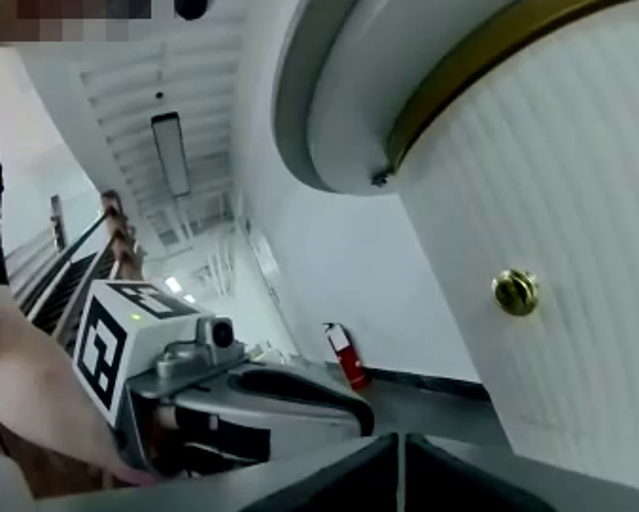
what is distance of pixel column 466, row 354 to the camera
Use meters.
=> 0.91 meters
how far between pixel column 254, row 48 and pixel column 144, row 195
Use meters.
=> 2.16 meters
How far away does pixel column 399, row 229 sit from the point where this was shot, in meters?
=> 1.04 meters
